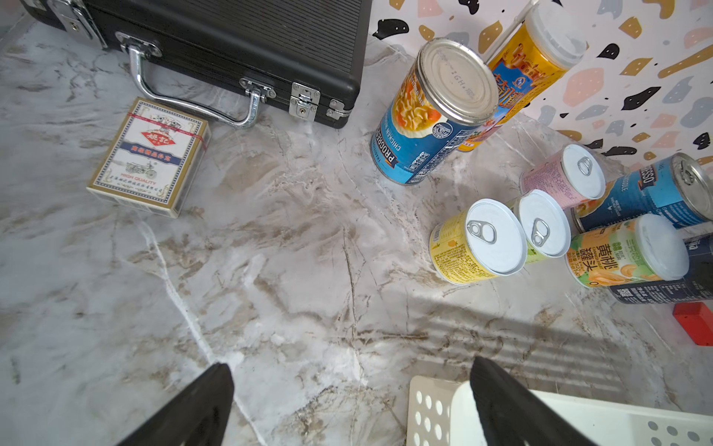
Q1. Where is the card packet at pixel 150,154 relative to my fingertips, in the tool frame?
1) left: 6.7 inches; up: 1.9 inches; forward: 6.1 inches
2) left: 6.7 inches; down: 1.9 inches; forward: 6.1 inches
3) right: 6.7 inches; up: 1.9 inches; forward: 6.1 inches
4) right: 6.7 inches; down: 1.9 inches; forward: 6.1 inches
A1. 1

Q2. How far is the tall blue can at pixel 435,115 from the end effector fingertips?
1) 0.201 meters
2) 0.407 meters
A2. 1

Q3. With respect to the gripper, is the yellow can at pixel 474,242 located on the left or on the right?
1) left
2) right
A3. 2

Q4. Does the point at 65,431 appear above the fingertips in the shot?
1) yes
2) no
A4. 2

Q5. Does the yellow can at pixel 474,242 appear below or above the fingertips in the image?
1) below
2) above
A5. 2

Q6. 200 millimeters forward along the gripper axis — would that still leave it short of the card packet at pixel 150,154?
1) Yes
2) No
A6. 2

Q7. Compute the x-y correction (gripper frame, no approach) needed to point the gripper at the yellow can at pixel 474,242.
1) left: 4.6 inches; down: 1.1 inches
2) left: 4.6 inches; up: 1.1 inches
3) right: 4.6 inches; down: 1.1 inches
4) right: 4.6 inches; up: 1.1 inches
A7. 3

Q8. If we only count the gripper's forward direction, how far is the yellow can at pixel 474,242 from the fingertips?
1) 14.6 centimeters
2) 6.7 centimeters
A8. 1

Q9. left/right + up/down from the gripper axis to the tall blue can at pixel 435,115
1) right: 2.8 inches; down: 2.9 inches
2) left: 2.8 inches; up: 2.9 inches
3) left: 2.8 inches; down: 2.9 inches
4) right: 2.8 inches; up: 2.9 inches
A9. 4

